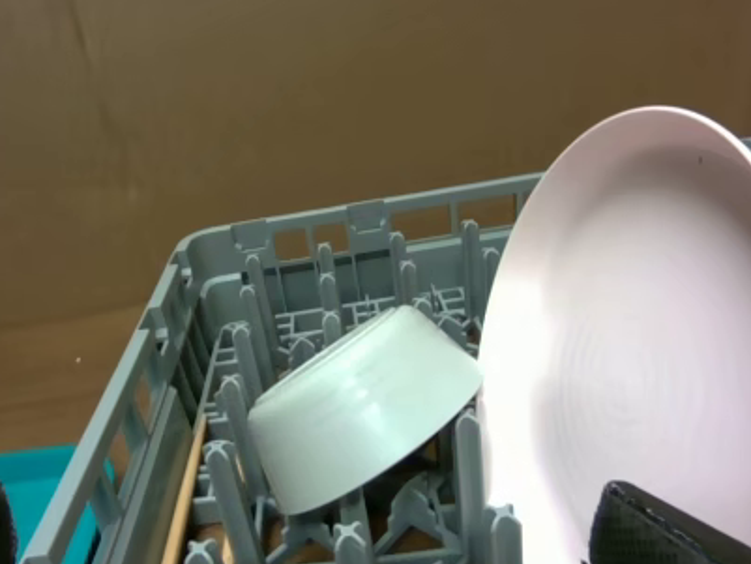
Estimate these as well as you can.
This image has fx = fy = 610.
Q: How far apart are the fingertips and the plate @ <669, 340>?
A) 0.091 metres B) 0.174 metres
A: B)
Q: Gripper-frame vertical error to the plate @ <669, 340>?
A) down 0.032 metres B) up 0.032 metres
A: A)
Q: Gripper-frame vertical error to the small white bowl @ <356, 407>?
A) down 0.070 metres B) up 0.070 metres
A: A)
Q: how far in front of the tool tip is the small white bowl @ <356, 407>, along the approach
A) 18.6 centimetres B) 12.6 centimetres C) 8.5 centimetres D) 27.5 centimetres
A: B)
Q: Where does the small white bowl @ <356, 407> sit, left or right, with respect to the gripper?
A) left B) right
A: B)
